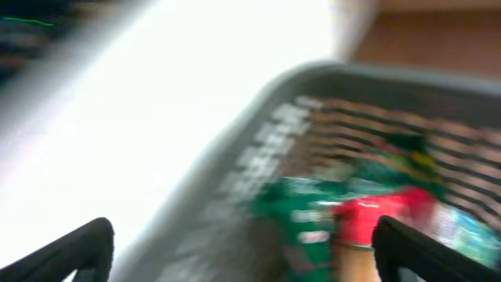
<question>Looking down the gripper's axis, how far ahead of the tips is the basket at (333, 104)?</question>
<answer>approximately 8.5 in</answer>
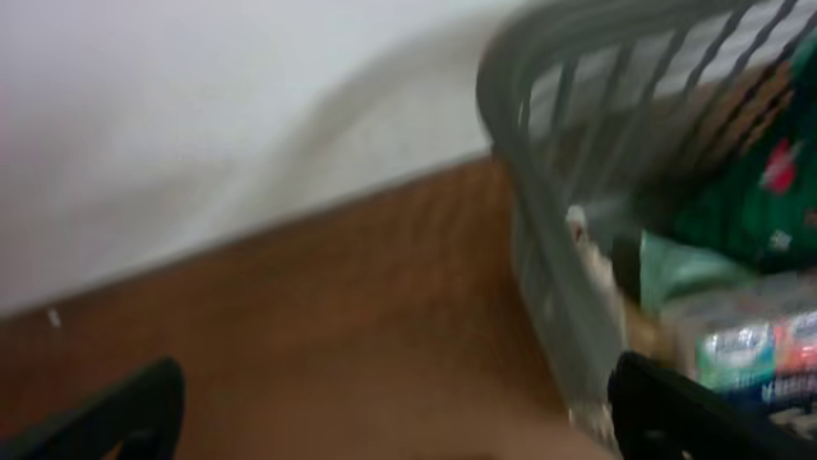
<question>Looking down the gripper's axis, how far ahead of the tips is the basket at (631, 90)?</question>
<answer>approximately 9.1 in</answer>
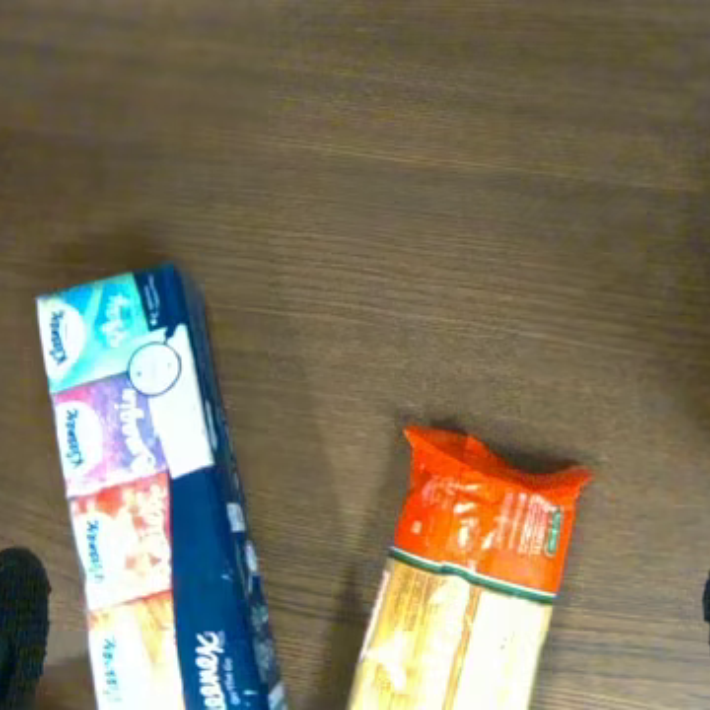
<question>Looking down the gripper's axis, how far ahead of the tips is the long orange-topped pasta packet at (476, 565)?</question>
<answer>approximately 6.3 in</answer>
